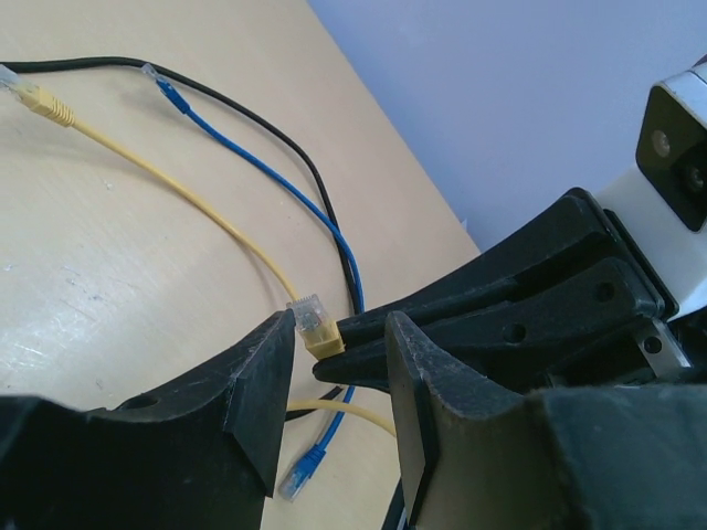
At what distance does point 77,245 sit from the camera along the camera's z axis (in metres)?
0.265

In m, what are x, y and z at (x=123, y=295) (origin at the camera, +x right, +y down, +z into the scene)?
(-0.149, 0.015, 0.274)

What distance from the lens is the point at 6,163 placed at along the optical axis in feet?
0.832

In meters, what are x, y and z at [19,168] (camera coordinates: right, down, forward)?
(-0.203, -0.062, 0.258)

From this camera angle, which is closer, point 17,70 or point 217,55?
point 17,70

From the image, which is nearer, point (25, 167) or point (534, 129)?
point (25, 167)

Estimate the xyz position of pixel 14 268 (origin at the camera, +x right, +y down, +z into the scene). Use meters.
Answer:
(-0.189, -0.001, 0.236)

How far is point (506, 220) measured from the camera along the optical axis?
713 mm

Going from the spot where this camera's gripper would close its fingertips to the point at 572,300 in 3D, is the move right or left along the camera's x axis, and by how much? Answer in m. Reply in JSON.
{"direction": "right", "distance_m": 0.083}

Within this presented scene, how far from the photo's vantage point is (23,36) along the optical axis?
0.292 metres

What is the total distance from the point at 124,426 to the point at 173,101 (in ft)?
1.172

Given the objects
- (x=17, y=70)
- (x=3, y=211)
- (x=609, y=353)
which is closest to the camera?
(x=609, y=353)

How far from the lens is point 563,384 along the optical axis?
7.04 inches

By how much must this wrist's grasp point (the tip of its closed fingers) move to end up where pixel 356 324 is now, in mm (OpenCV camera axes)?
(6, 5, 28)

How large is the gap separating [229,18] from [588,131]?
491 mm

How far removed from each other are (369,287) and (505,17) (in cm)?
41.3

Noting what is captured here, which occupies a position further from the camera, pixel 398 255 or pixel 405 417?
pixel 398 255

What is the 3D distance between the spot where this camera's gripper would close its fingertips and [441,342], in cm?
4.3

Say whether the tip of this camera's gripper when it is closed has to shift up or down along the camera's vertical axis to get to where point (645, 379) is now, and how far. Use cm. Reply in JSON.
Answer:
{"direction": "down", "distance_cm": 2.4}

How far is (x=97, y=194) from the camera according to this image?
0.940 ft

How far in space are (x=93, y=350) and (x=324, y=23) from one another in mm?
592

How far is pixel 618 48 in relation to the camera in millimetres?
541

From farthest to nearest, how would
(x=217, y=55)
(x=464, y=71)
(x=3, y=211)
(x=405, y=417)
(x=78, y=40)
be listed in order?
(x=464, y=71), (x=217, y=55), (x=78, y=40), (x=3, y=211), (x=405, y=417)

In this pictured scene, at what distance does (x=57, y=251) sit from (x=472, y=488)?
0.282m

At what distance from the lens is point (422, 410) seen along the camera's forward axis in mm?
74

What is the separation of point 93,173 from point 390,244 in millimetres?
327

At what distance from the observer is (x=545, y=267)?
16.7 centimetres
